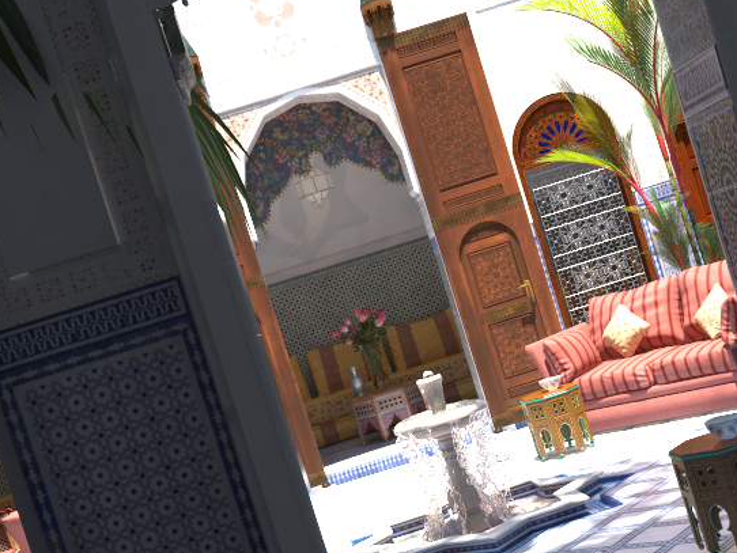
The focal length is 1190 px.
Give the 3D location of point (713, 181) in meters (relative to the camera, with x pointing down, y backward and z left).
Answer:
(-0.21, -2.73, -0.78)

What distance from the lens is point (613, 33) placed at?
7.03m

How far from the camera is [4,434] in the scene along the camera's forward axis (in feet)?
8.57

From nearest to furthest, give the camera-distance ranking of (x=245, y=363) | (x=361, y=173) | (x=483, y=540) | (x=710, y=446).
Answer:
1. (x=245, y=363)
2. (x=710, y=446)
3. (x=483, y=540)
4. (x=361, y=173)

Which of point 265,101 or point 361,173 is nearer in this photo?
point 265,101

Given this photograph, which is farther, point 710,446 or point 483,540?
point 483,540

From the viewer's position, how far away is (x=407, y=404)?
8.10 metres

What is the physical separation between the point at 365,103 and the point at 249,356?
202 inches

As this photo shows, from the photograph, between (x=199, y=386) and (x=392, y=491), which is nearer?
(x=199, y=386)

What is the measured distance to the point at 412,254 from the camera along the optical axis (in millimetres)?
9711

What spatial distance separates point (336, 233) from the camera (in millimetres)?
9678

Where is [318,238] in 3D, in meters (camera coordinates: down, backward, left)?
(-0.30, -9.67, 0.40)

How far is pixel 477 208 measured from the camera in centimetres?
736

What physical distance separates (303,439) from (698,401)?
246 cm

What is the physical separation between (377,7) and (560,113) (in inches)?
51.1

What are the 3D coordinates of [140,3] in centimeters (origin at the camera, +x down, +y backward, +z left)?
(-54, -244, 46)

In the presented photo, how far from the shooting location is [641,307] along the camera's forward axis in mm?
6413

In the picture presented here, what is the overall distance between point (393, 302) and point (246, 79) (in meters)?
2.87

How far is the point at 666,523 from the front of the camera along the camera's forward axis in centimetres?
397

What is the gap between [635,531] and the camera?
3988 mm

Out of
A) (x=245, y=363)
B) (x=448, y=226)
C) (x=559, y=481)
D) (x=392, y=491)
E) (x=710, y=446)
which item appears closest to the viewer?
(x=245, y=363)

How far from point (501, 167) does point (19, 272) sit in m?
5.01

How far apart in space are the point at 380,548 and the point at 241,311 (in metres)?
2.58
